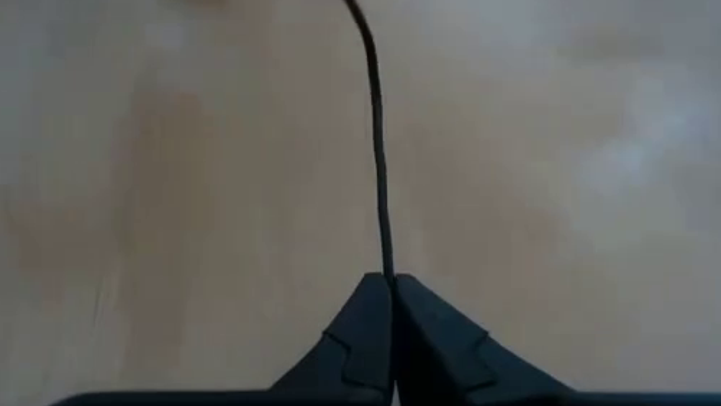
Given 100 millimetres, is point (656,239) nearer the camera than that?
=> nope
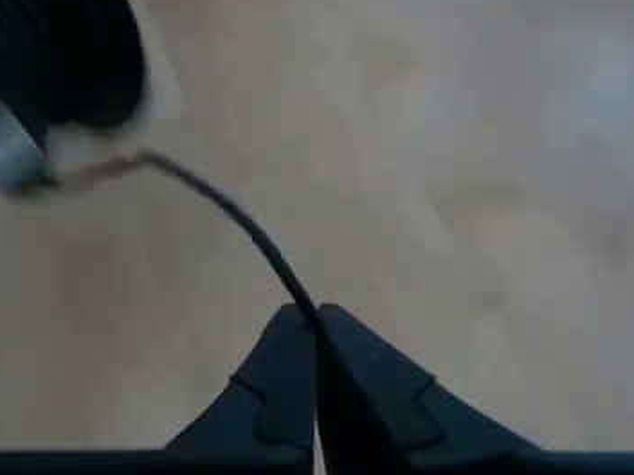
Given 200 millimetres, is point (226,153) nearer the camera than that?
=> nope
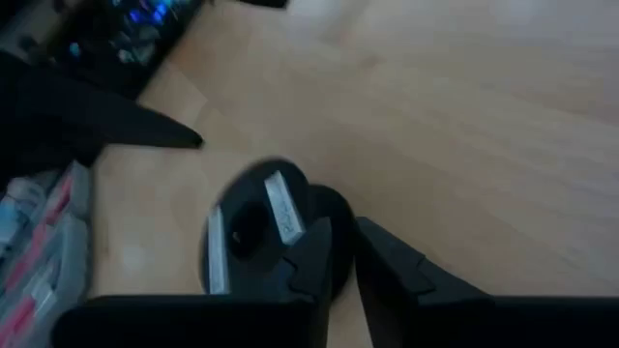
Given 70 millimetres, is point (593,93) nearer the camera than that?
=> nope
